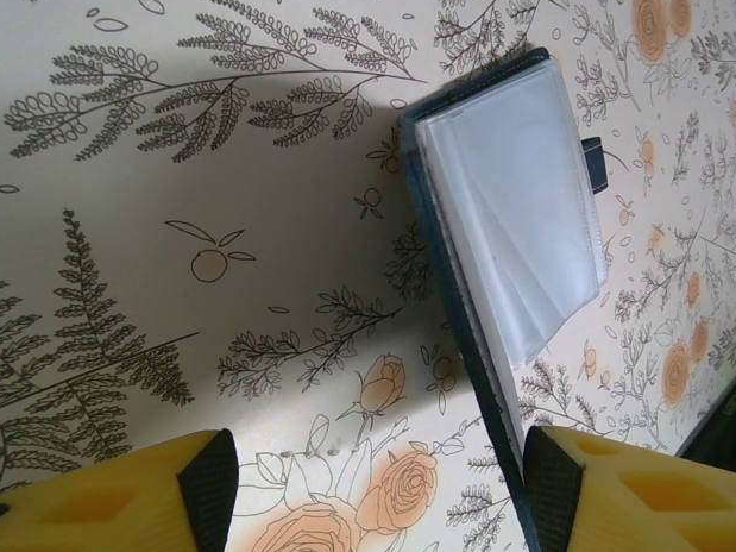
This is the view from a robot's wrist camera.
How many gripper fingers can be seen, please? Two gripper fingers.
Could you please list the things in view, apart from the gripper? A dark blue holder with clear sleeves, and a floral-patterned surface.
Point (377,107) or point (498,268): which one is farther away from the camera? Point (498,268)
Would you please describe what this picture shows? A dark blue, wallet-like holder with clear plastic sleeves rests open on a pale surface printed with leaves and orange flowers, with a gripper at the bottom edge.
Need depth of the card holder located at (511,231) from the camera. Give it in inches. 6.4 inches
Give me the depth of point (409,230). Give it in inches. 5.8 inches
